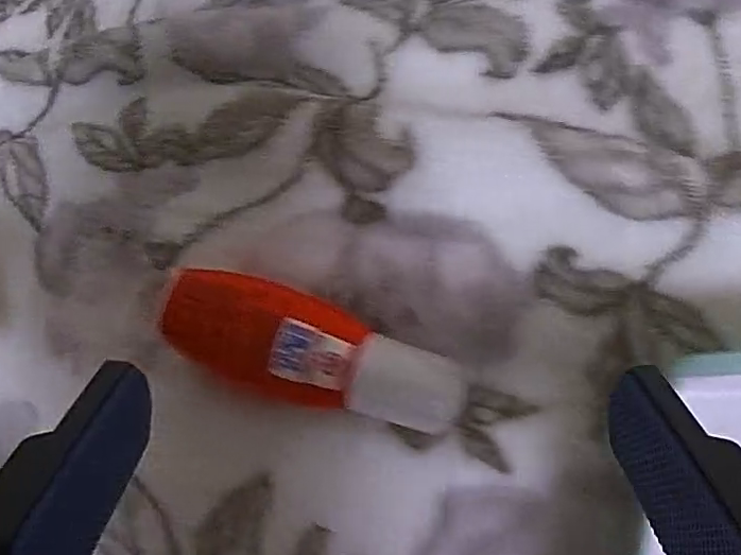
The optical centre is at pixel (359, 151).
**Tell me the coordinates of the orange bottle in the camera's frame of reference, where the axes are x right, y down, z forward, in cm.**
[-2.4, 3.5, 14.8]

